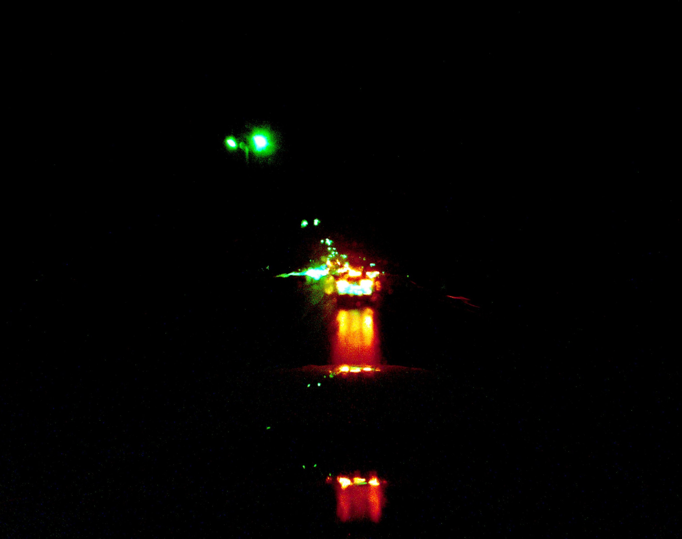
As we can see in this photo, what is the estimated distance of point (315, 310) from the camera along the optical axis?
31.8ft

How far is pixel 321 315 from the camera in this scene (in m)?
8.47

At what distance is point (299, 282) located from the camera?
1206 inches

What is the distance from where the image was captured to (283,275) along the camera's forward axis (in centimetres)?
2621

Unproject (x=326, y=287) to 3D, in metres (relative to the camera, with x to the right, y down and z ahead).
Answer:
(-5.73, 5.71, 77.08)

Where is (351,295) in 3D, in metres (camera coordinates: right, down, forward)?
(0.24, 1.25, 11.58)

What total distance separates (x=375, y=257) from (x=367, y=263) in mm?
2852

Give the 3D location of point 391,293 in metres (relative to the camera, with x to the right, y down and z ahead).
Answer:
(2.89, 1.57, 16.22)

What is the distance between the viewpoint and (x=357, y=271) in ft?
39.1

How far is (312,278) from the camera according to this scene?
40.6 meters

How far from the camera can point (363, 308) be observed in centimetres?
1148

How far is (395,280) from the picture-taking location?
3095cm

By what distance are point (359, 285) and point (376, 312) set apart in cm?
269

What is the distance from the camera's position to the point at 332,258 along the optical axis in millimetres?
77382
